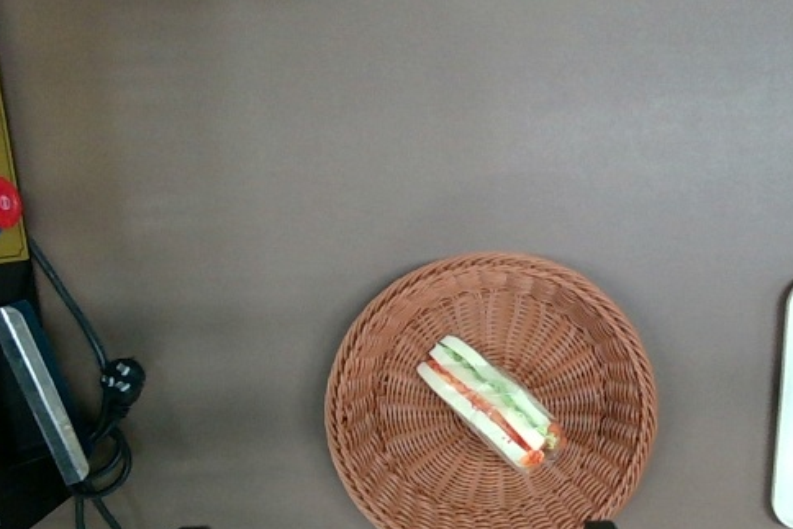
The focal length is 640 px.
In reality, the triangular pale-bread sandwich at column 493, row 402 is 5.2 cm wide.
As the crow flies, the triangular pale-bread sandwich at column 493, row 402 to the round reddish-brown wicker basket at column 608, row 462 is 15.3 cm.
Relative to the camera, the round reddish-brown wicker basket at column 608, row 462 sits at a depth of 59.6 cm.
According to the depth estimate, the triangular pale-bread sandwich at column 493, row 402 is 51.4 cm from the camera.
